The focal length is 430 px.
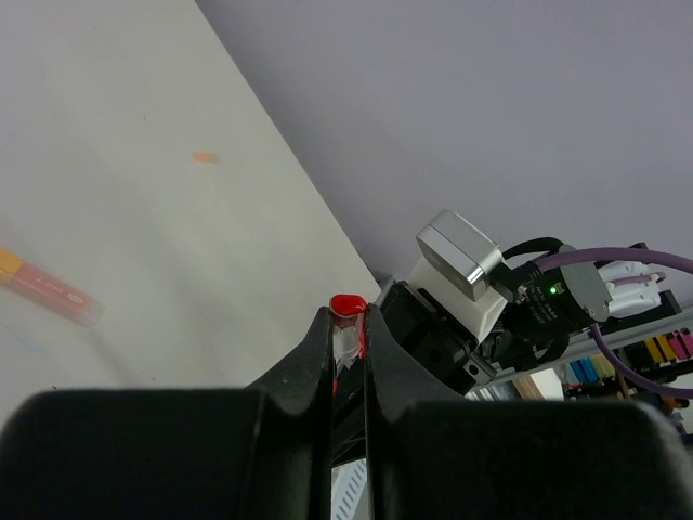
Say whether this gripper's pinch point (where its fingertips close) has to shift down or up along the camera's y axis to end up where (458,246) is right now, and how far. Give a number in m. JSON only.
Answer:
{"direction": "up", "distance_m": 0.026}

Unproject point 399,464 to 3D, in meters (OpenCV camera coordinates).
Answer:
(0.006, 0.025, 0.052)

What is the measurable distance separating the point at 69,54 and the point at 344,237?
0.497 metres

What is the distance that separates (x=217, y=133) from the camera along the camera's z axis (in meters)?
0.639

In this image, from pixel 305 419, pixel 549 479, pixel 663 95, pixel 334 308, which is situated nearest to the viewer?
pixel 549 479

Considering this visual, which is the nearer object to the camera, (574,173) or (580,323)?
(580,323)

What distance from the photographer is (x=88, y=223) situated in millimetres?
412

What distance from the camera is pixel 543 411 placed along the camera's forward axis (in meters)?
0.033

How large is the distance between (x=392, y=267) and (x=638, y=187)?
0.458 meters

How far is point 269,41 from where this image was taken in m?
0.797

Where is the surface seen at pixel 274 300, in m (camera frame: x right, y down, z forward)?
(-0.107, 0.053, 0.582)

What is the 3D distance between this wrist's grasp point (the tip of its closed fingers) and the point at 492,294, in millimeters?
115

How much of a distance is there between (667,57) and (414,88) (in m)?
0.376

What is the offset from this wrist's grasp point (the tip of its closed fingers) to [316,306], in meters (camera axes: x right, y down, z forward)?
(-0.053, 0.049, 0.505)

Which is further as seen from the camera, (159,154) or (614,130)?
(614,130)

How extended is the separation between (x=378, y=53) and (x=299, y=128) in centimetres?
20.7

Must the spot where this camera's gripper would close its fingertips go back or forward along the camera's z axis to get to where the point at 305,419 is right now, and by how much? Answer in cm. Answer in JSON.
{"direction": "back", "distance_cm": 8.6}

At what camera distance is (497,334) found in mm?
304

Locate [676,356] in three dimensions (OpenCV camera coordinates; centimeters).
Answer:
(337.3, 99.1, 437.4)

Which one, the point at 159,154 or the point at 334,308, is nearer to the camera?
the point at 334,308

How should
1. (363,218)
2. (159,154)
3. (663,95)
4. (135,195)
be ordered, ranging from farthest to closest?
(363,218) → (663,95) → (159,154) → (135,195)

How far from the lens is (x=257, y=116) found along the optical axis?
751 millimetres

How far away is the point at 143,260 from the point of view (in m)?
0.444

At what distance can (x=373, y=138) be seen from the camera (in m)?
0.803

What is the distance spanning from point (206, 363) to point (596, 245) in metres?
0.678

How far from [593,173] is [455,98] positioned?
0.872 feet

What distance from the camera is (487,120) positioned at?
72.7cm
